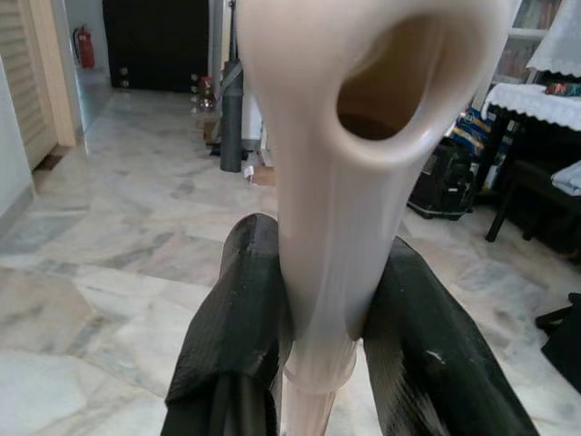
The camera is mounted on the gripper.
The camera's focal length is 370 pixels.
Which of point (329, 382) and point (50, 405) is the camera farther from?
Point (50, 405).
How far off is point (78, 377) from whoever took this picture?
95 cm.
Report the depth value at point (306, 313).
7 cm.
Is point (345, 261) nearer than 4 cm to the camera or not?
No.
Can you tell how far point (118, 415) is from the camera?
88 cm.
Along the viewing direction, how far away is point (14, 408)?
87 cm.
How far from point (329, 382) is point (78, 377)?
108 cm.
